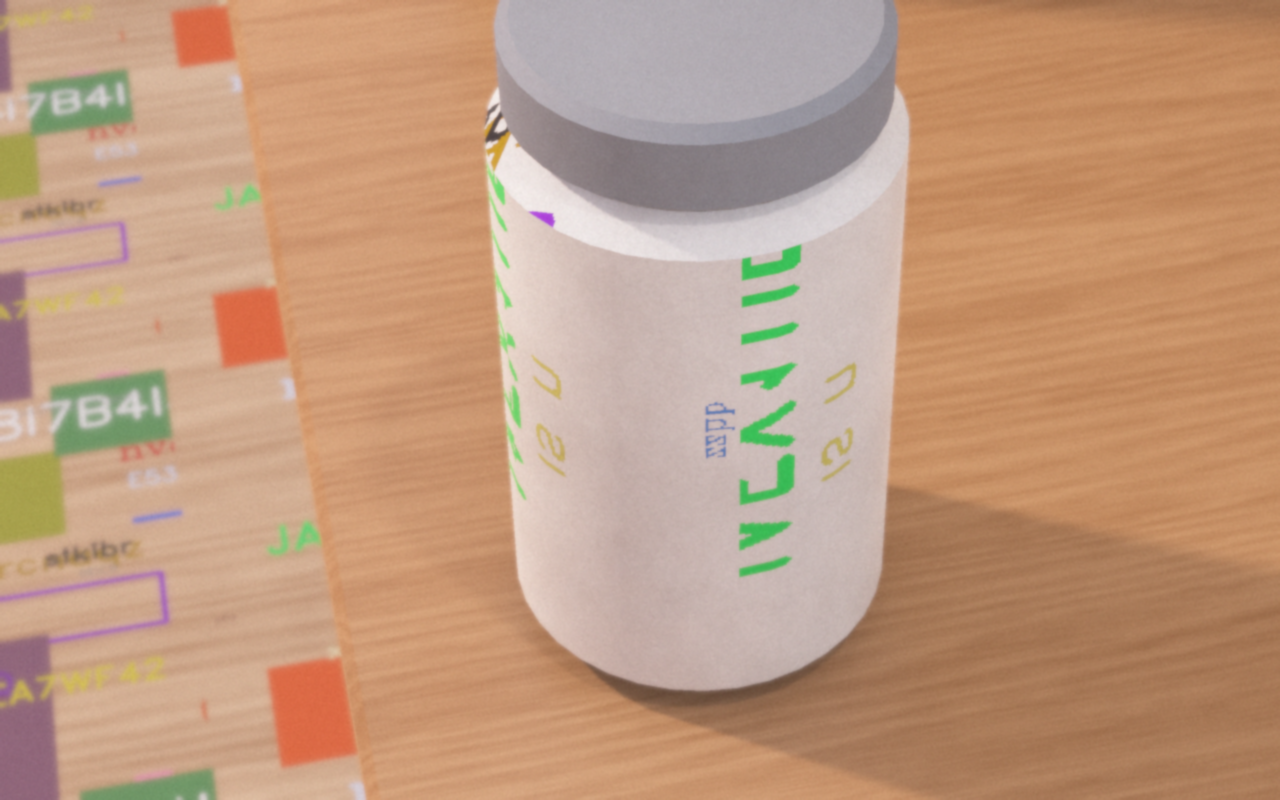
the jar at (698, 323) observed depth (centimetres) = 36
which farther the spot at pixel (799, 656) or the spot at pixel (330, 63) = spot at pixel (330, 63)
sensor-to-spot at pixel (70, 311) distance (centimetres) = 175
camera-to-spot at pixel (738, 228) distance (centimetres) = 35
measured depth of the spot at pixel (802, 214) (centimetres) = 36
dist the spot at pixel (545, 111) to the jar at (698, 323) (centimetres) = 4
